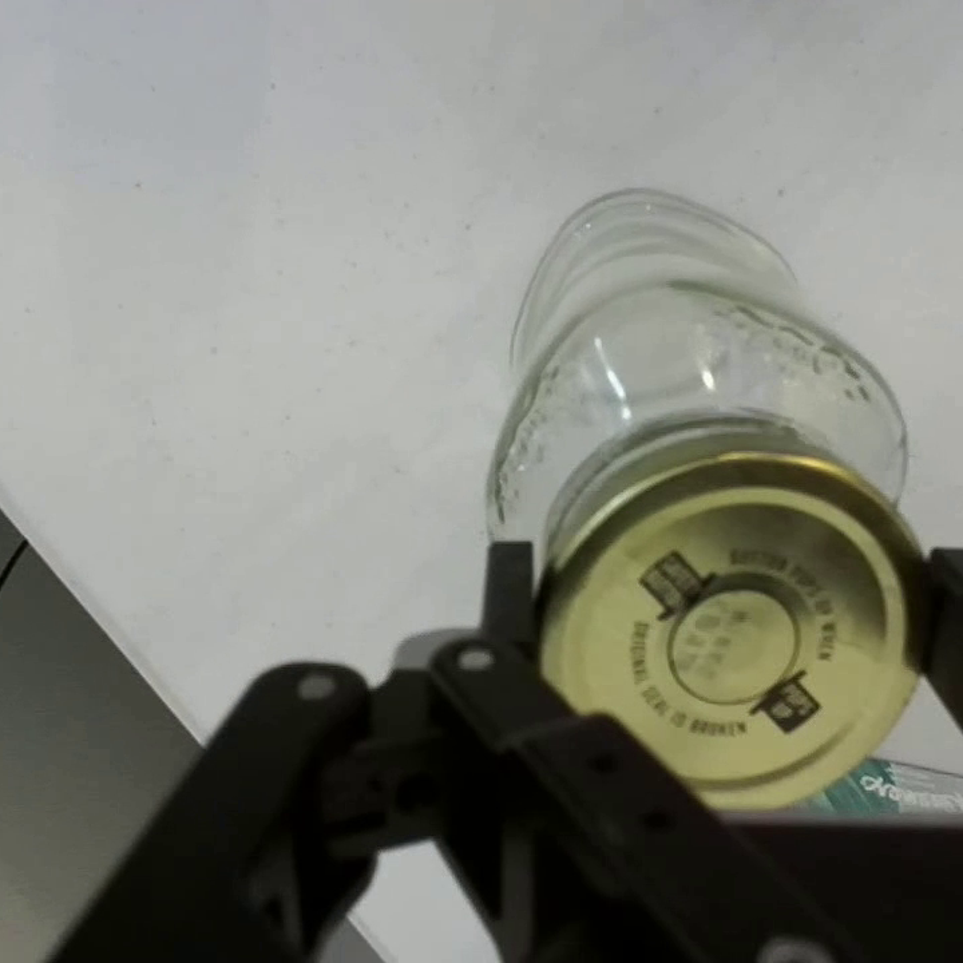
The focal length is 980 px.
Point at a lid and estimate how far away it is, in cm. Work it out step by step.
Pixel: (734, 597)
Edge pixels: (592, 504), (895, 719)
Size in pixels = √((895 − 592)² + (719 − 504)²) = 372 px
True size ≈ 6.3 cm
Distance = focal length × true size ÷ size in pixels = 980 × 6.3 ÷ 372 = 16.6 cm
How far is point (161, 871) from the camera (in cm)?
8.6
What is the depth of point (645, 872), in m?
0.079
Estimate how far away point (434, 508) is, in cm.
36.0
